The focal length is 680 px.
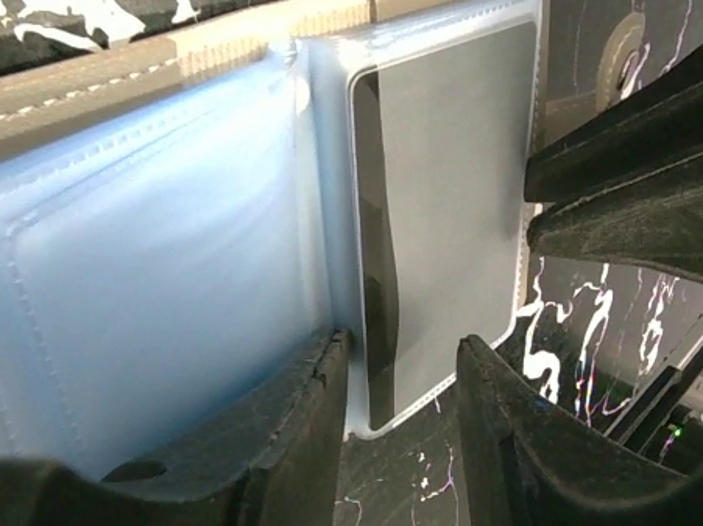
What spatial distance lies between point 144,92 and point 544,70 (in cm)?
11.1

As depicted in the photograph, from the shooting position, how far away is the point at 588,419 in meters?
0.31

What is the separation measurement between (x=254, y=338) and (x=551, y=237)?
7.4cm

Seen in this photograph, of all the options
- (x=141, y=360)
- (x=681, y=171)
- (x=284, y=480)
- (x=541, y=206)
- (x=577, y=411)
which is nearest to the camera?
(x=284, y=480)

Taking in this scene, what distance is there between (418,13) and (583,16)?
0.07 metres

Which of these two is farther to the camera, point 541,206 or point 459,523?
point 459,523

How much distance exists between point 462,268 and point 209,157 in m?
0.07

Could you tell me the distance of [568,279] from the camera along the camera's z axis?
0.777 ft

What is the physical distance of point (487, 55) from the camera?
0.14m

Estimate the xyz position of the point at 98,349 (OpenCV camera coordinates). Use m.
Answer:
(-0.035, 0.012, 0.097)

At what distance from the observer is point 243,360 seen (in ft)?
0.40

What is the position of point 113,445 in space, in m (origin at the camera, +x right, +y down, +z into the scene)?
(-0.035, 0.027, 0.103)

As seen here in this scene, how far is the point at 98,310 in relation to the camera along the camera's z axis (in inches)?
3.76

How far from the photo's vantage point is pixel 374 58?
0.380ft

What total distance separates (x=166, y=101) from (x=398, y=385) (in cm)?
8.9

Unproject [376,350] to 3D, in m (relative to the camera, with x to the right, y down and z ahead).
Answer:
(0.006, 0.019, 0.148)

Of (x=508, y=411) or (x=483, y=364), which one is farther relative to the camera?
(x=483, y=364)

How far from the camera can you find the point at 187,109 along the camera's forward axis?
0.10 m

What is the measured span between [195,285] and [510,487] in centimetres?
5.9

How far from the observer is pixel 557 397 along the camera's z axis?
27.4 centimetres

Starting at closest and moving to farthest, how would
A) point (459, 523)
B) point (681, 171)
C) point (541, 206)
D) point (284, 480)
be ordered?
point (284, 480) → point (681, 171) → point (541, 206) → point (459, 523)

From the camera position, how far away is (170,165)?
9.9cm
